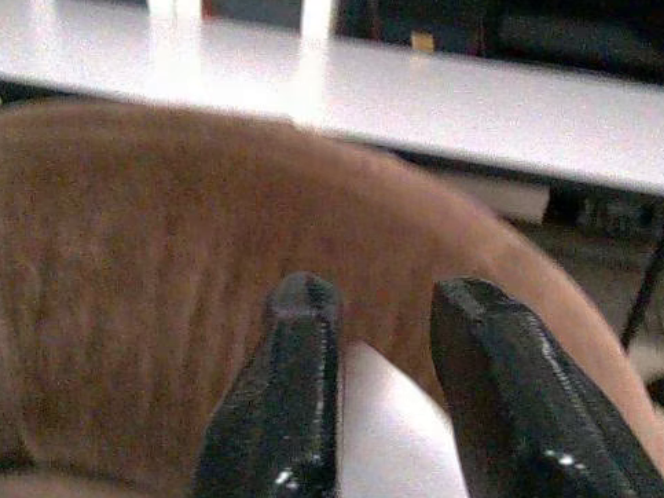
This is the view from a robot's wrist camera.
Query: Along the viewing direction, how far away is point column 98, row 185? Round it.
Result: approximately 52cm
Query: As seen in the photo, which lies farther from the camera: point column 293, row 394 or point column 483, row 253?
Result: point column 483, row 253
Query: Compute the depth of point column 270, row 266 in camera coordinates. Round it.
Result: approximately 48cm
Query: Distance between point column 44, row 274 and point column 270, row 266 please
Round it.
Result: approximately 21cm
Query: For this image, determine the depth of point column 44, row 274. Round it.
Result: approximately 51cm
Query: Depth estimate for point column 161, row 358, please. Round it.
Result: approximately 50cm
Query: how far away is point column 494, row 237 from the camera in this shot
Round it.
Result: approximately 43cm
